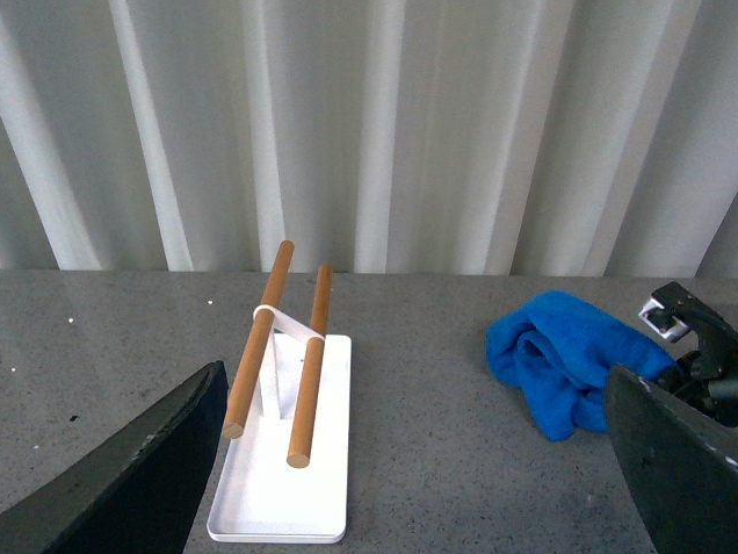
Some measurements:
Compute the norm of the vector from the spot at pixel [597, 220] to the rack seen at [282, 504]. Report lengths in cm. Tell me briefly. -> I get 56.7cm.
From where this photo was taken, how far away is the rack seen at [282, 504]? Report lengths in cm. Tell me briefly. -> About 37.4cm from the camera.
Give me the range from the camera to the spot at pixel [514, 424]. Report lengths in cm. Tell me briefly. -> It's 46.3cm away.
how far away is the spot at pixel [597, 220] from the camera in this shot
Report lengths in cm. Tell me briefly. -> That's 67.1cm.
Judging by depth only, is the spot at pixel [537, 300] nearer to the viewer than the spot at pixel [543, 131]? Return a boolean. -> true
